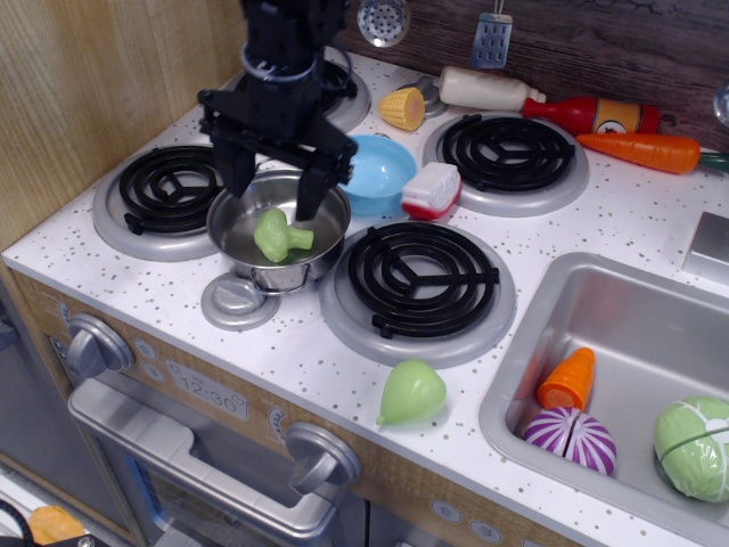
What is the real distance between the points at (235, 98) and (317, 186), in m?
0.07
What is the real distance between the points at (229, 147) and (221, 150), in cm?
0.8
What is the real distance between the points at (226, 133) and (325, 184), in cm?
6.8
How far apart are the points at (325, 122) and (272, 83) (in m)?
0.06
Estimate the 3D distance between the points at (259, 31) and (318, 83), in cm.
6.6
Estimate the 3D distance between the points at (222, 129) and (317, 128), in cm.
5.9
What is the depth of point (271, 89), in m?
0.38
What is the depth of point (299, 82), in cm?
37.2
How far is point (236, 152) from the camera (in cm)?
43.2
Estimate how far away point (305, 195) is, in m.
0.43
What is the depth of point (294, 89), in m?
0.38
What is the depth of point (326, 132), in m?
0.41
